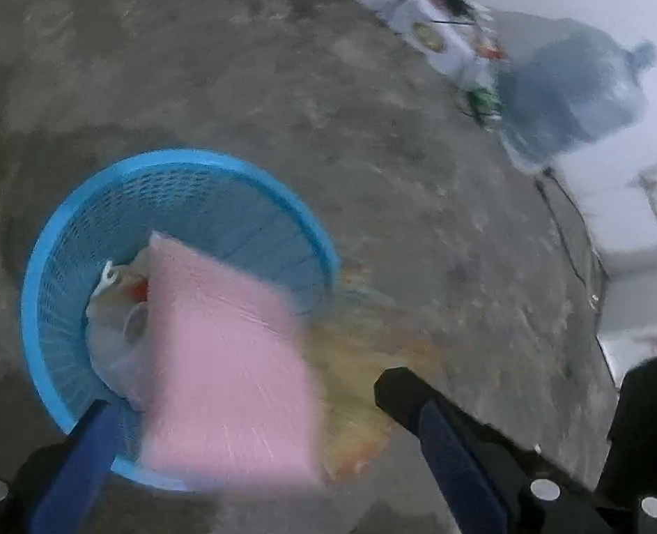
(1) Is the distance from the camera to the floor near (129,58) smaller than the distance from the camera to the spot at pixel (31,397)? Reply YES or NO.
Solution: NO
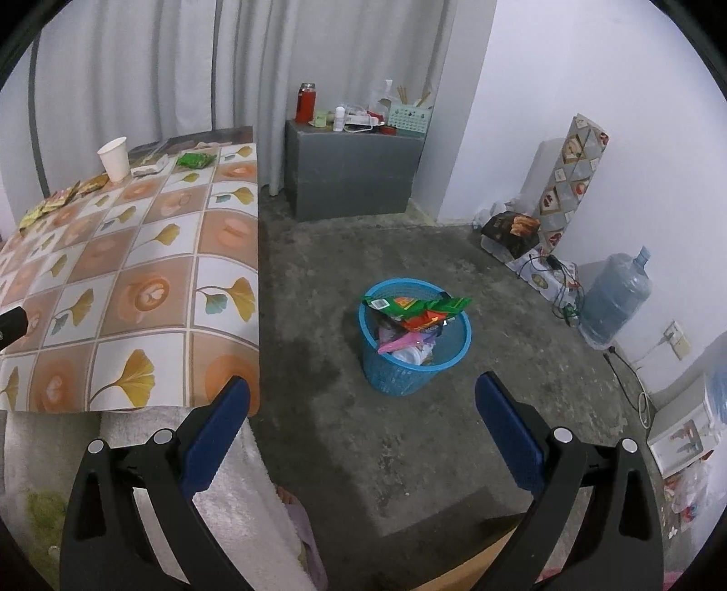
(2) Is the distance from the camera to the table near (136,281) smaller than the distance from the camera to the grey cabinet near (355,177)? Reply YES or NO.
Solution: YES
